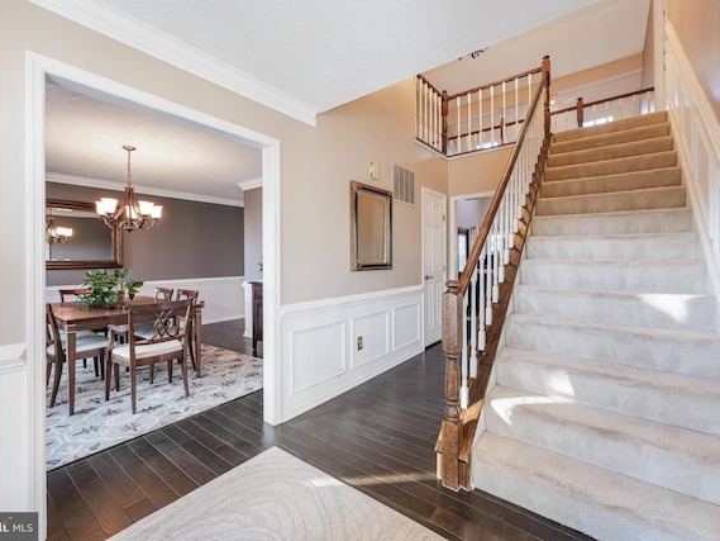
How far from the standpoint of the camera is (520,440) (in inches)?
70.4

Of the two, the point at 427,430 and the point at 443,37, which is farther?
the point at 427,430

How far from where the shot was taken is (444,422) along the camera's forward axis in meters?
1.72

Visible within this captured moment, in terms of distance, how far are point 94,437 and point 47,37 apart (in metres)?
2.33

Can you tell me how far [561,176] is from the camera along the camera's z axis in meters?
3.50

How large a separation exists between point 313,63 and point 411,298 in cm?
270

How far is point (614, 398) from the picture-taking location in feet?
5.58

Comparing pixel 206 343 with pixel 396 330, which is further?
pixel 206 343

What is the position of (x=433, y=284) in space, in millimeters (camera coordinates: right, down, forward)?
(983, 190, 4487)

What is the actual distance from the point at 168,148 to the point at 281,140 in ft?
7.10

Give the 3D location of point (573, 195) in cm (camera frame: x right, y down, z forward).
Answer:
(202, -70, 317)

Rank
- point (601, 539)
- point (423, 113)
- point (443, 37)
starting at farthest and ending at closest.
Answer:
point (423, 113)
point (443, 37)
point (601, 539)

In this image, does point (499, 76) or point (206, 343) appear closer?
point (206, 343)

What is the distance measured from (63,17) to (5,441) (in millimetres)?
1853

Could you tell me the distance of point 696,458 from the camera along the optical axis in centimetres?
137

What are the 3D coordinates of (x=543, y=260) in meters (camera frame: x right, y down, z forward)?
(1.42, -0.08, 2.60)

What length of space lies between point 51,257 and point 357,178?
187 inches

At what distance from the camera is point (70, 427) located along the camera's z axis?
7.70ft

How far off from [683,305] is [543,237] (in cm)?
105

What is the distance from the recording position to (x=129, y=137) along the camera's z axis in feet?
11.3

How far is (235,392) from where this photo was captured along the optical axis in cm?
303

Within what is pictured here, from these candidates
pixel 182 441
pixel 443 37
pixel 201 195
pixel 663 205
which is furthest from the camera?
pixel 201 195

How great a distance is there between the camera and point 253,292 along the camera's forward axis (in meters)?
4.27
